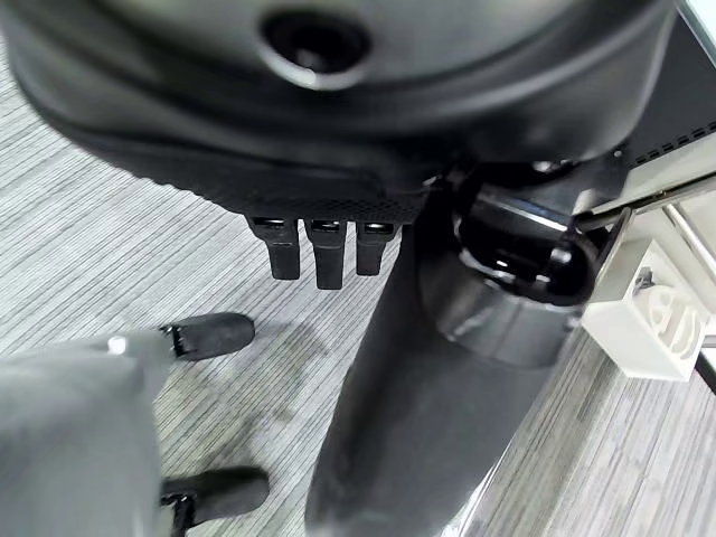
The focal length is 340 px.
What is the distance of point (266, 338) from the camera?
581 mm

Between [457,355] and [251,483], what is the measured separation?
0.580 m

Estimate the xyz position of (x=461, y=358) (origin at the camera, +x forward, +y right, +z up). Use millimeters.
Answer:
(66, 17, -15)

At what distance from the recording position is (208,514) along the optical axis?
1.563ft

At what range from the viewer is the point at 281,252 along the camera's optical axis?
0.150m

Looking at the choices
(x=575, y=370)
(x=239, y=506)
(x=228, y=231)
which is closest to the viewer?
(x=239, y=506)

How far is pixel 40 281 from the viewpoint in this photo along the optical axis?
1.692 feet

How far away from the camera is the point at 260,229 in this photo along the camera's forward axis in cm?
11.5

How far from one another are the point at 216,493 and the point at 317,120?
59.1 cm

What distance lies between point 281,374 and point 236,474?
16.1 centimetres

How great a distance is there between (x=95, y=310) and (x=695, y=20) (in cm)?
79.2

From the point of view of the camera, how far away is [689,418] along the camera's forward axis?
0.926 meters

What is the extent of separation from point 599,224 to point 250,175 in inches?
36.77

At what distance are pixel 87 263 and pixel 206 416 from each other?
308 mm

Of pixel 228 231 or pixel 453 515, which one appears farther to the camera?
pixel 228 231

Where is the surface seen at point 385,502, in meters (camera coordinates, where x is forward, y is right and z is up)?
(0.082, 0.003, -0.054)

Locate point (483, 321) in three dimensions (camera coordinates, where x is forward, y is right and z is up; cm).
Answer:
(6.3, 2.0, -0.7)

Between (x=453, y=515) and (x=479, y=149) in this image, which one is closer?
(x=479, y=149)

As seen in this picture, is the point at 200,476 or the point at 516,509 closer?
the point at 200,476

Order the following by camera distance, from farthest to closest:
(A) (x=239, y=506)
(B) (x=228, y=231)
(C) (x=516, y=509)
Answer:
(C) (x=516, y=509)
(B) (x=228, y=231)
(A) (x=239, y=506)

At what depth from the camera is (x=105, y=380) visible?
1.009 feet

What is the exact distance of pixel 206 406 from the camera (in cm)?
52.8

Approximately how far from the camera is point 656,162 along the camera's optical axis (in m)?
0.636
